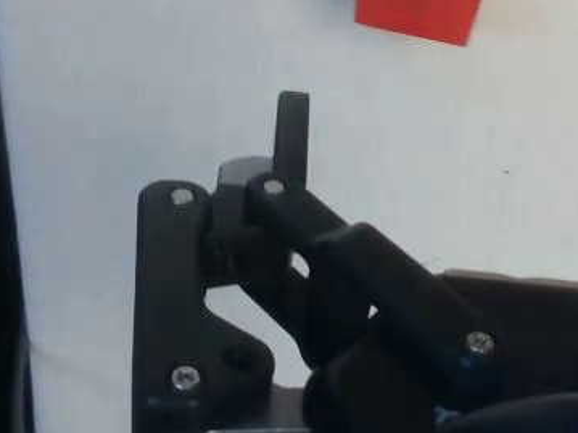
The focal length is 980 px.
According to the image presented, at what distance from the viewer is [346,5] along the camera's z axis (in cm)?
46.5

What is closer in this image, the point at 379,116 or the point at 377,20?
the point at 377,20

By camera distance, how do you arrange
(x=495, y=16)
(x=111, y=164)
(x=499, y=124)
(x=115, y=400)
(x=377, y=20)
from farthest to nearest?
(x=115, y=400) → (x=111, y=164) → (x=499, y=124) → (x=495, y=16) → (x=377, y=20)

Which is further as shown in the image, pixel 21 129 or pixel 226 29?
pixel 21 129

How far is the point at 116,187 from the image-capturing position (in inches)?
21.40

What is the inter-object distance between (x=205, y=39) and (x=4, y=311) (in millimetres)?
1193

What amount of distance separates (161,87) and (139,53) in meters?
0.02

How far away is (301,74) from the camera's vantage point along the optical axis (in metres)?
0.49

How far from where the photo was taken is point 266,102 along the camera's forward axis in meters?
0.50

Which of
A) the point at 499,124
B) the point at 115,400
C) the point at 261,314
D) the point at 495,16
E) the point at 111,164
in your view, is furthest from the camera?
the point at 115,400

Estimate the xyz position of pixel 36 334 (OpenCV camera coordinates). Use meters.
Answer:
(-0.156, 0.073, 0.620)

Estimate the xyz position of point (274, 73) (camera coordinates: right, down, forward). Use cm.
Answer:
(-0.7, -7.1, 49.1)

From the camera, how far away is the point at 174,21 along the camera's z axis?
0.48m

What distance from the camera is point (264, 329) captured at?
599 mm

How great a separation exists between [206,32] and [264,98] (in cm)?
4.4

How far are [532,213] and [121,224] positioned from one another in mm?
229

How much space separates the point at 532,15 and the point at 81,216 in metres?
0.27

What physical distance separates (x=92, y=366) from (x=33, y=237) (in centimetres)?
10.6

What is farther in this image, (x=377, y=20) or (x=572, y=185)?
(x=572, y=185)

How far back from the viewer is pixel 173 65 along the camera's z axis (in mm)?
494

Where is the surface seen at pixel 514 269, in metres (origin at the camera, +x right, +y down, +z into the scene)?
(0.129, 0.030, 0.551)

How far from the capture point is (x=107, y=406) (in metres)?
0.66

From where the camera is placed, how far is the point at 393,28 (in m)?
0.42
